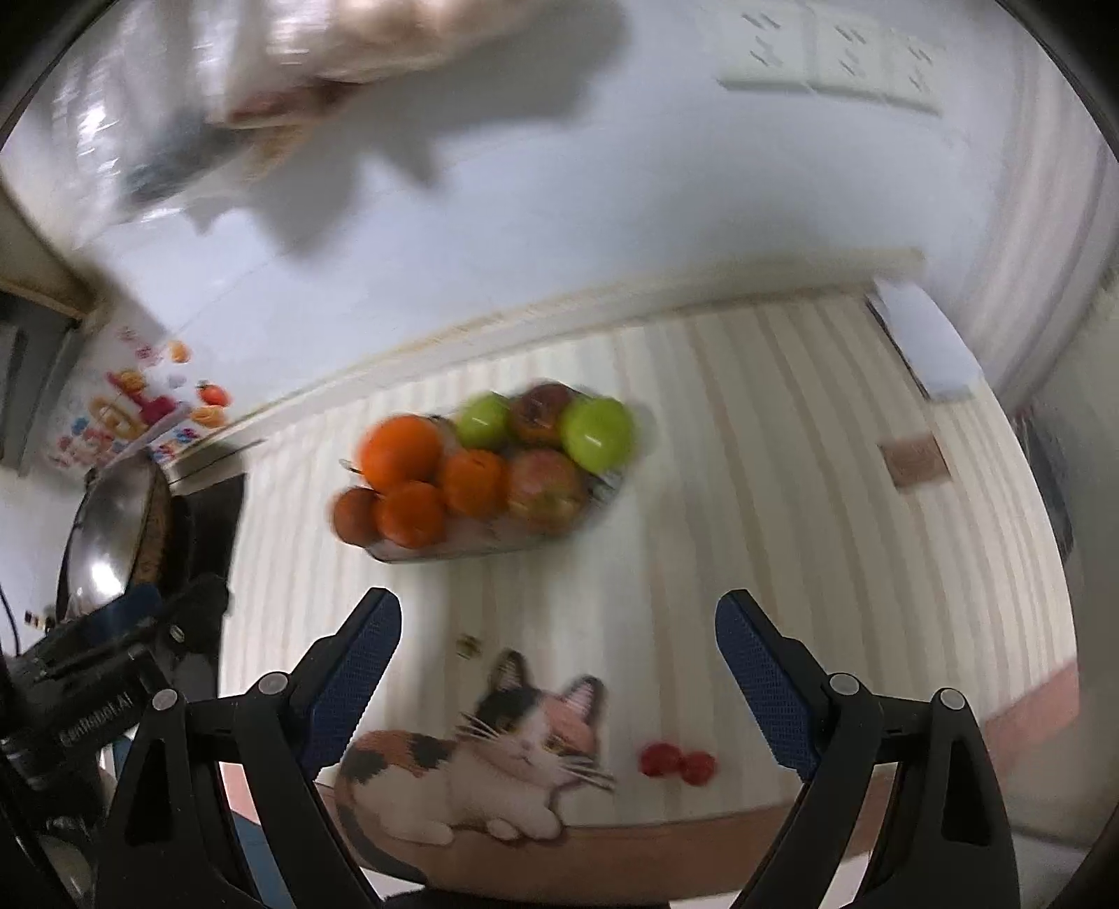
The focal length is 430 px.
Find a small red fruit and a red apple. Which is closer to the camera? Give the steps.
Small red fruit: at (662, 759), depth ~ 24.6 cm
Red apple: at (545, 484), depth ~ 31.6 cm
Compare the depths: 24.6 < 31.6
Closer to the camera: small red fruit
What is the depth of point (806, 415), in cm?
35.0
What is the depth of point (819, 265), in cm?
37.8
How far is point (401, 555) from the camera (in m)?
0.376
